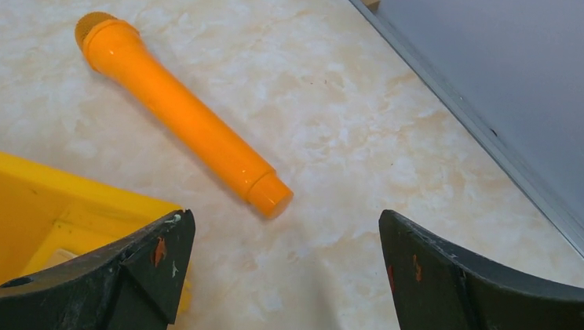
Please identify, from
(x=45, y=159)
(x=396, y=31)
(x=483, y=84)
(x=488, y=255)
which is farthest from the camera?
(x=396, y=31)

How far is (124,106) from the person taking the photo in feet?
0.95

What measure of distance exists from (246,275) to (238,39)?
232 millimetres

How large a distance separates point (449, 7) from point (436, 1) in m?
0.02

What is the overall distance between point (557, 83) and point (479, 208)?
118 millimetres

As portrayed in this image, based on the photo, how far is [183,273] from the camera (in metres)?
0.14

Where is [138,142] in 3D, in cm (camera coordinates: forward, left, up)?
(27.1, 12.3, 1.8)

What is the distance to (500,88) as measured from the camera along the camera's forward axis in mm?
306

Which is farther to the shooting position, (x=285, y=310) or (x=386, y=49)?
(x=386, y=49)

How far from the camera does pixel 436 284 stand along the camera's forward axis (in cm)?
9.3

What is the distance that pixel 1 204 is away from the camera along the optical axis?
185 mm

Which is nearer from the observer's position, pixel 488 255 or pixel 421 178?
pixel 488 255

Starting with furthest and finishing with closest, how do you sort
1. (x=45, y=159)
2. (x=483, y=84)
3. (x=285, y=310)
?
1. (x=483, y=84)
2. (x=45, y=159)
3. (x=285, y=310)

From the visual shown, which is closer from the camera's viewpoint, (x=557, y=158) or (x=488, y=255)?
(x=488, y=255)

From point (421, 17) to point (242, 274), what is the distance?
0.32 meters

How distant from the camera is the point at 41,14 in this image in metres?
0.35

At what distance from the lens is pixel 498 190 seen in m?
0.26

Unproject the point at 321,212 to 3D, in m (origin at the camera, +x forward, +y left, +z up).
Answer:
(0.246, -0.021, -0.034)

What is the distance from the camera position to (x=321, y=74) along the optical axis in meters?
0.32

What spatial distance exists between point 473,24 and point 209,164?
0.882ft

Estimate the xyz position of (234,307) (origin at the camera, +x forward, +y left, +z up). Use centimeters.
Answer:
(21.0, 3.6, -8.9)

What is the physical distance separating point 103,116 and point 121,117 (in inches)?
0.60

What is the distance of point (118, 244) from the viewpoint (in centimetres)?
10.1
